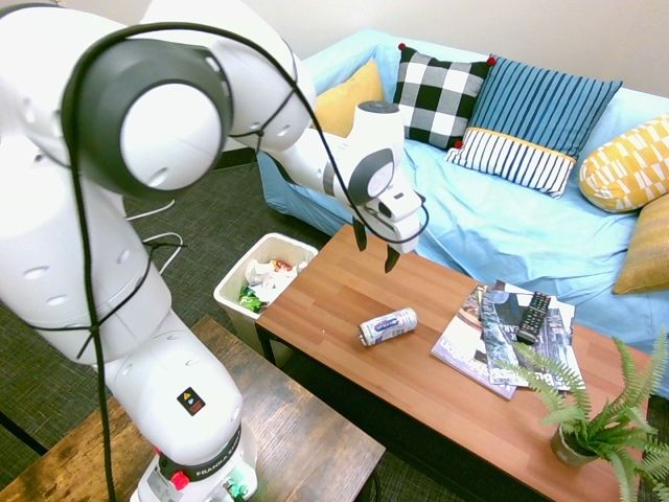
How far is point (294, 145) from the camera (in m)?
0.449
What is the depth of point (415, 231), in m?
0.750
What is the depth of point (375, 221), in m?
0.794
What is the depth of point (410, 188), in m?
0.725
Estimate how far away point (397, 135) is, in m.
0.671
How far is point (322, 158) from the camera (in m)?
0.623
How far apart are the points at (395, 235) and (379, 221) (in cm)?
4.3
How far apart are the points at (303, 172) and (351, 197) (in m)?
0.087
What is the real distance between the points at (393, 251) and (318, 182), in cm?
25.8
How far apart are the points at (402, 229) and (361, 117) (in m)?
0.208
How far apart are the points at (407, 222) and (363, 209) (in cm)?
11.5
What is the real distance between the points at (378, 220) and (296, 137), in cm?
36.9
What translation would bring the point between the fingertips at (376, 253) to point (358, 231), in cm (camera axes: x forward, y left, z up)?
-0.4, 4.1, 4.7
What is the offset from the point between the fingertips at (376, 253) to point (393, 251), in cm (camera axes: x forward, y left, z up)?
-7.2, -2.6, 0.5
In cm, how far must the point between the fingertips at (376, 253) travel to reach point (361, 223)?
7.8
